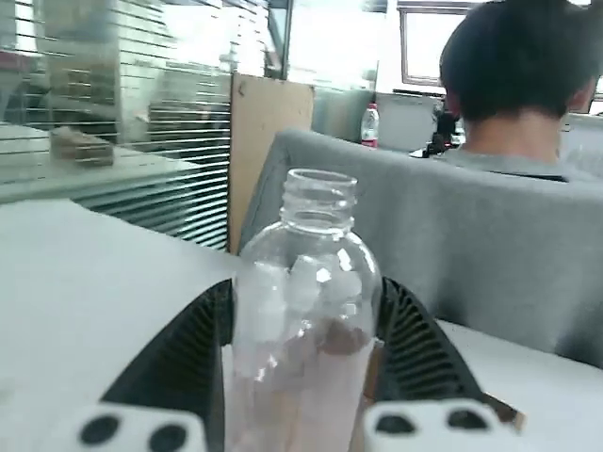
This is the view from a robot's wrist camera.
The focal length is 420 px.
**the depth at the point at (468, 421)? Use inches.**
3.0 inches.

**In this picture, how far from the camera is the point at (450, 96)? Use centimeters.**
55.1 centimeters.

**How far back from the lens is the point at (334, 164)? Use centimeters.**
49.3 centimeters.

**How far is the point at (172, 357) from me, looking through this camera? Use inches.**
3.7 inches.

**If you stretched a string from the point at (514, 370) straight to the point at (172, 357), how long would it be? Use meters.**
0.444 meters.

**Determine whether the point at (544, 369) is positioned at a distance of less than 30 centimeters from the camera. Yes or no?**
No.

